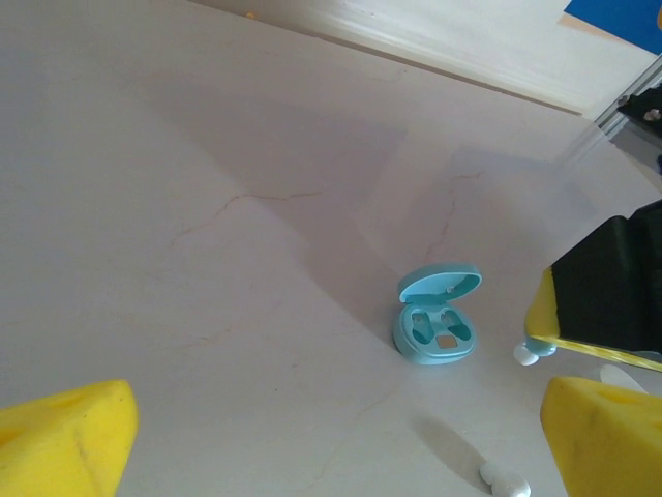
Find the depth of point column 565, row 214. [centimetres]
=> 47.5
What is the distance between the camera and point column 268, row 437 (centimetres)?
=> 20.0
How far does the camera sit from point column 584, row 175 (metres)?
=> 0.574
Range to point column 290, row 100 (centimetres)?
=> 39.7
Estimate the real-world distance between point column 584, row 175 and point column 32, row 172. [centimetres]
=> 63.7
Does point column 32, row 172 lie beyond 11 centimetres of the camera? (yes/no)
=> yes
